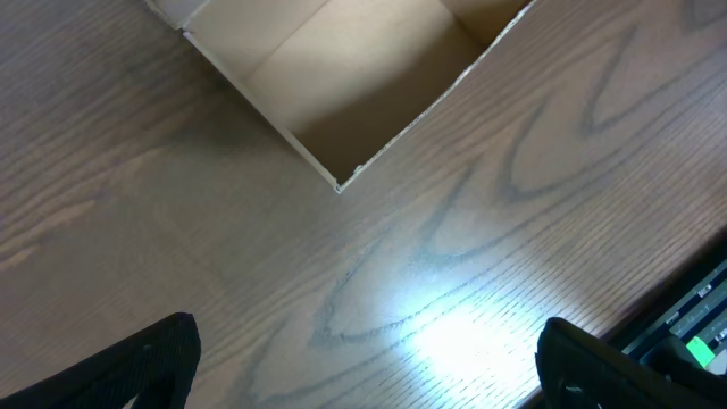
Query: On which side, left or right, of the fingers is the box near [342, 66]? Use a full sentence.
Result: In the photo, the box near [342, 66] is found to the left of the gripper.
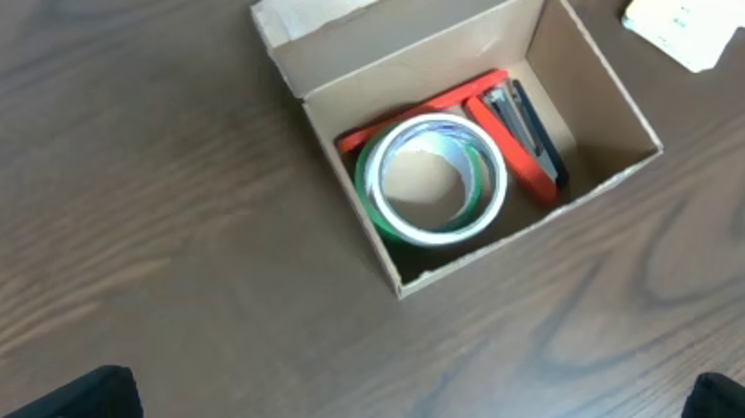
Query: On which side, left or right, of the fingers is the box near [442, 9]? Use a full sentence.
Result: In the photo, the box near [442, 9] is found to the right of the gripper.
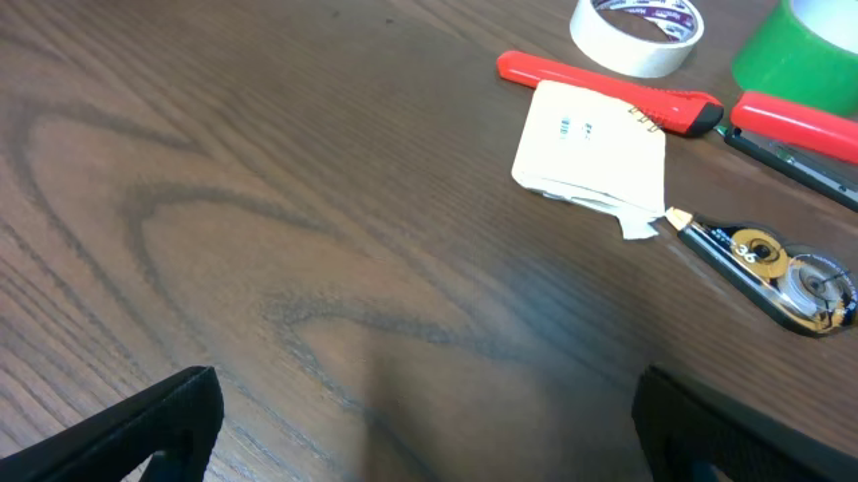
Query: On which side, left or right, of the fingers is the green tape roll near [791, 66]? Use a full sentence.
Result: In the photo, the green tape roll near [791, 66] is found to the right of the gripper.
